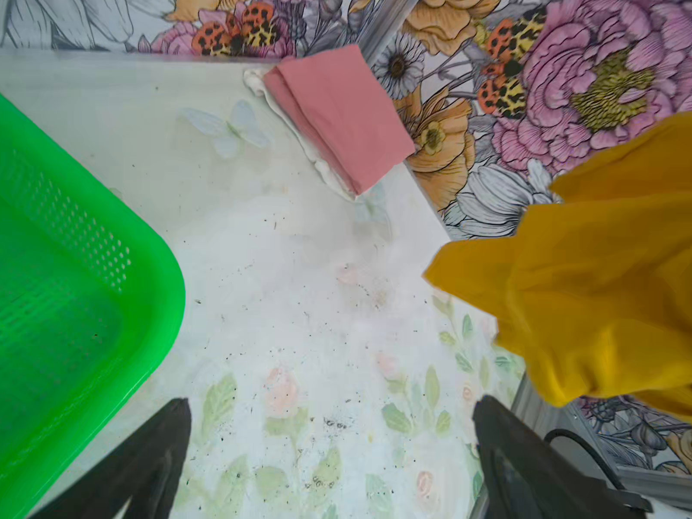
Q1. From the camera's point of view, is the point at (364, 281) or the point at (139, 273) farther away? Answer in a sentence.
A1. Between the point at (139, 273) and the point at (364, 281), the greater distance from the camera belongs to the point at (364, 281).

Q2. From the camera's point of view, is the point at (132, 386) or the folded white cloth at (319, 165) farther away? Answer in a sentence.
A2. Between the folded white cloth at (319, 165) and the point at (132, 386), the greater distance from the camera belongs to the folded white cloth at (319, 165).

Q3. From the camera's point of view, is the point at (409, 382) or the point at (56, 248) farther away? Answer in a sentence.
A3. Between the point at (56, 248) and the point at (409, 382), the greater distance from the camera belongs to the point at (409, 382).

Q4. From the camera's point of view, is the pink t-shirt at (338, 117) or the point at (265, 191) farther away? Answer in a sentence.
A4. Between the point at (265, 191) and the pink t-shirt at (338, 117), the greater distance from the camera belongs to the pink t-shirt at (338, 117).

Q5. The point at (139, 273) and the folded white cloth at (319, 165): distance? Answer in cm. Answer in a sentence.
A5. The distance from the point at (139, 273) to the folded white cloth at (319, 165) is 30.2 cm.

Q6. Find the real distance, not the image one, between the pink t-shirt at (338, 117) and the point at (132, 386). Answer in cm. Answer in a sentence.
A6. A string stretched from the pink t-shirt at (338, 117) to the point at (132, 386) would measure 42.7 cm.

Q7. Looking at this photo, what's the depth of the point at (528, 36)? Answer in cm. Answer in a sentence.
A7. The distance from the camera to the point at (528, 36) is 48.7 cm.

